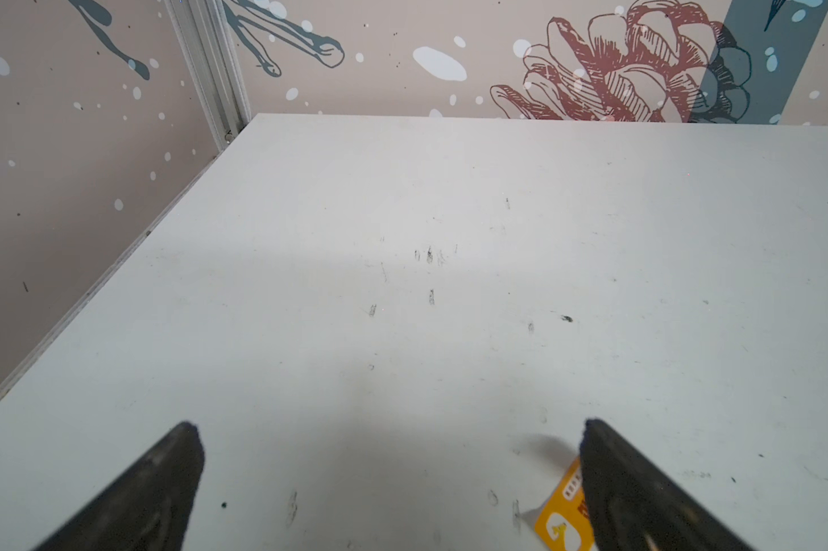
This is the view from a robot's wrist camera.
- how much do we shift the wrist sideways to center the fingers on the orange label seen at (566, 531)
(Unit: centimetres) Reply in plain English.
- With respect to the gripper tips, the lateral displacement of the orange label seen at (566, 531) is 7.4 cm right.
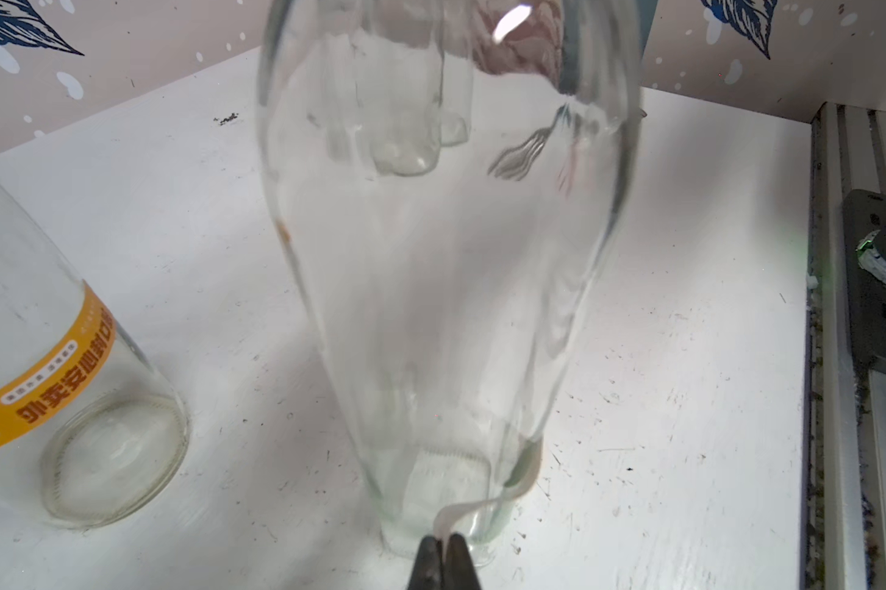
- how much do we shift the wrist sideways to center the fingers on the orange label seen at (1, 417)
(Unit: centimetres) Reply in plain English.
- With respect to the gripper tips, the lateral displacement of the orange label seen at (1, 417) is 14.2 cm left.
